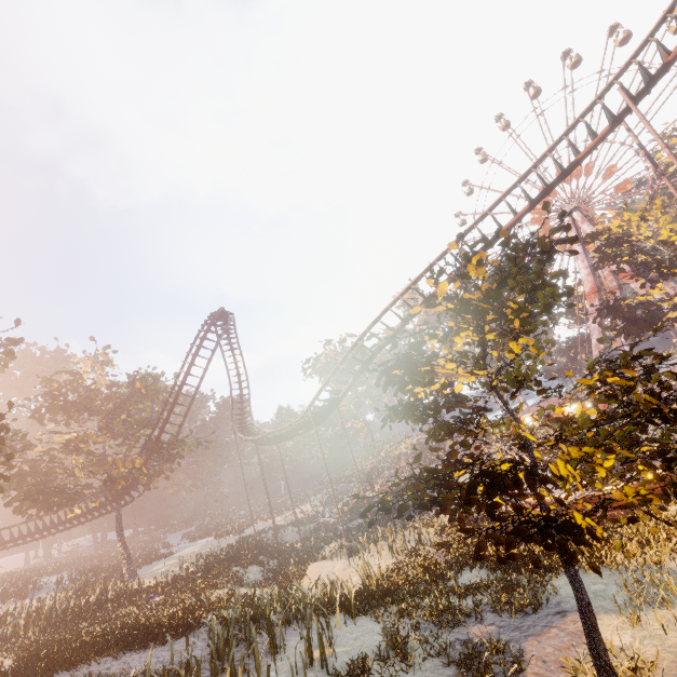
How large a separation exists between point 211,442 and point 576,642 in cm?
3785

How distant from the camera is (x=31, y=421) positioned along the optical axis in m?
58.1

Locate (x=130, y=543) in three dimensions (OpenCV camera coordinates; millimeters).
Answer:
(-37660, 37131, 62518)

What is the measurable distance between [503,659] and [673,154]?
18410 mm

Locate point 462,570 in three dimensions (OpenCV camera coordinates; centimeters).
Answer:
(490, 918, 1365)

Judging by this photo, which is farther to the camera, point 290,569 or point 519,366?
point 290,569

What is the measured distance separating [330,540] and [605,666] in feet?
84.4

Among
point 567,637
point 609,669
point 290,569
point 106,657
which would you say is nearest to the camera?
point 609,669

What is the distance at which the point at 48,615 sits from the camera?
1971cm

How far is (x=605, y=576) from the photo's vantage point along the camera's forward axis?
8978mm

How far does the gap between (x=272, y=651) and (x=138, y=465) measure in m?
26.0

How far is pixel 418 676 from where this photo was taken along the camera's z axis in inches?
283

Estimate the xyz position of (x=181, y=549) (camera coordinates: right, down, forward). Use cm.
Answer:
(-2026, 2729, 4477)

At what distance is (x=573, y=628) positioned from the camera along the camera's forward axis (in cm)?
743

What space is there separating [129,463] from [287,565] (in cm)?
1595

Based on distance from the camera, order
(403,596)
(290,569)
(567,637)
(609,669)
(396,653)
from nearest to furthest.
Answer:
(609,669) → (567,637) → (396,653) → (403,596) → (290,569)

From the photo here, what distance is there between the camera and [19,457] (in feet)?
98.1

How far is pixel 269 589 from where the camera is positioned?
2084cm

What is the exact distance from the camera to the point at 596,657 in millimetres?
5567

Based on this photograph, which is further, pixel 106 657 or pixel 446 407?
pixel 106 657

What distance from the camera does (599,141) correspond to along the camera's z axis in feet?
52.7

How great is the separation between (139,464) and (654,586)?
3267 centimetres

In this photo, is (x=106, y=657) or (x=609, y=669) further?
(x=106, y=657)
